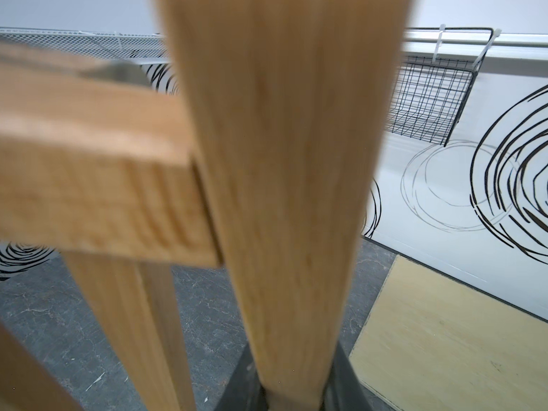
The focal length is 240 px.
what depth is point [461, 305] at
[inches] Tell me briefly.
About 17.3 in.

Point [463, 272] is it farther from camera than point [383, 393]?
Yes.

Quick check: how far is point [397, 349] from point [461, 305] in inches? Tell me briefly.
Approximately 7.0 in.

